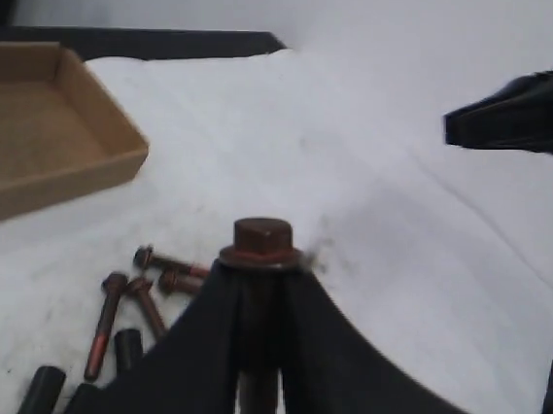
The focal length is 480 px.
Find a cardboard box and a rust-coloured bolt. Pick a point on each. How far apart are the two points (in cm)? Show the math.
Cardboard box: pixel (33, 134), depth ≈ 43.1 cm
Rust-coloured bolt: pixel (114, 285), depth ≈ 34.9 cm
Offset in the image plane ≈ 14.8 cm
Depth offset = 43.1 - 34.9 = 8.2 cm
Straight-line distance = sqrt(offset in the image plane^2 + depth offset^2) = sqrt(14.8^2 + 8.2^2) = 16.9 cm
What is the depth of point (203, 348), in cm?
7.7
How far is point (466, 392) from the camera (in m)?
0.463
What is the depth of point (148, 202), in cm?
44.3
